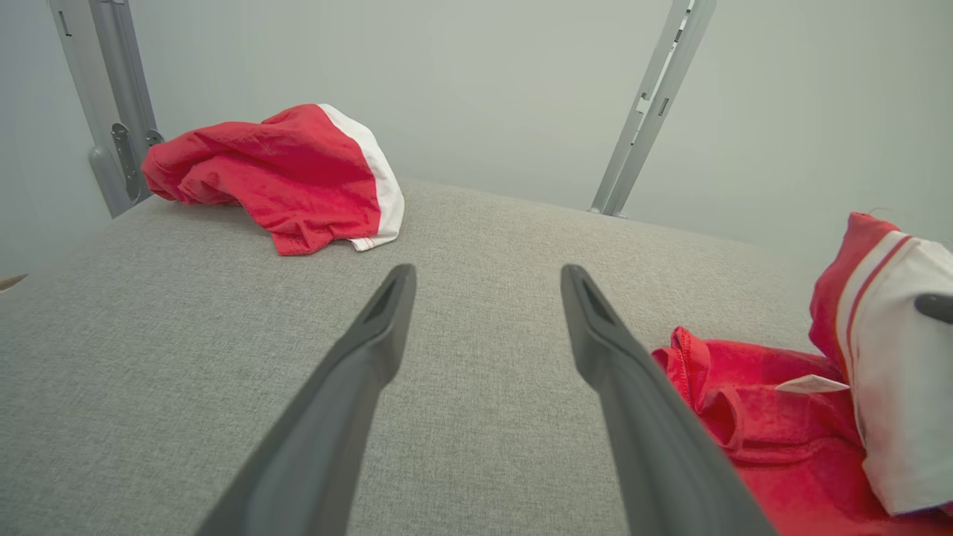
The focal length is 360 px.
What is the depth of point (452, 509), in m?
0.18
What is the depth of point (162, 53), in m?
0.66
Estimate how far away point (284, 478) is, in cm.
5.4
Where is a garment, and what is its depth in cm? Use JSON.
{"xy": [295, 166], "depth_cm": 32.4}
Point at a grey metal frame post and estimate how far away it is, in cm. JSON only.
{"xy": [646, 109], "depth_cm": 73.1}
